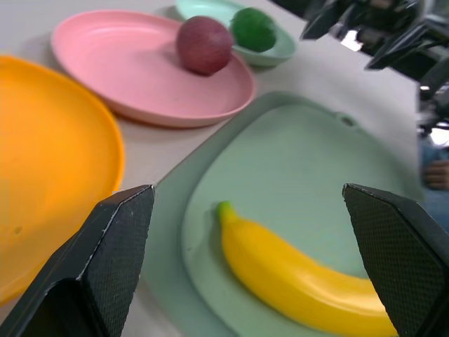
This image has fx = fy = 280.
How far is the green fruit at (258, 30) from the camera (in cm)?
40.8
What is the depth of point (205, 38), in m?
0.290
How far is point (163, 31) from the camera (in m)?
0.340
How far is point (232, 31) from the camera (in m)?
0.397
